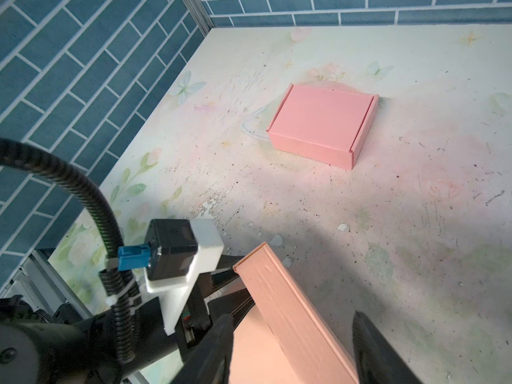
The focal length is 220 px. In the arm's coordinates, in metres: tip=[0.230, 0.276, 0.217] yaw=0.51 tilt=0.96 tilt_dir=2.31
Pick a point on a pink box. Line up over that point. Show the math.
Pink box: pixel (319, 127)
Going straight down, the gripper lands at: (327, 319)
Error right in the picture ≈ 0.002 m
Error up in the picture ≈ 0.250 m
Picture right, in the arm's axes = (cos(yaw), sin(yaw)) = (cos(0.51), sin(0.51)) = (0.873, 0.488)
Picture up, in the arm's axes = (-sin(yaw), cos(yaw)) = (-0.488, 0.873)
Move = error right × picture right + error up × picture up = 0.002 × (0.873, 0.488) + 0.250 × (-0.488, 0.873) = (-0.120, 0.219) m
Goal = tip + move = (0.230, 0.276) + (-0.120, 0.219) = (0.110, 0.495) m
Distance to move = √((-0.120)² + 0.219²) = 0.250 m
Lined up already (within 0.02 m)? 0.250 ≥ 0.02, so no
